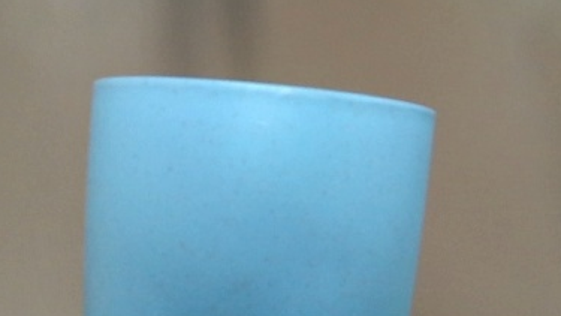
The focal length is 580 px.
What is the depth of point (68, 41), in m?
0.535
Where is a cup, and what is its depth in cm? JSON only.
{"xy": [256, 210], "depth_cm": 9.9}
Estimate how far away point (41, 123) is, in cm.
49.0
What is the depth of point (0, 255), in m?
0.431
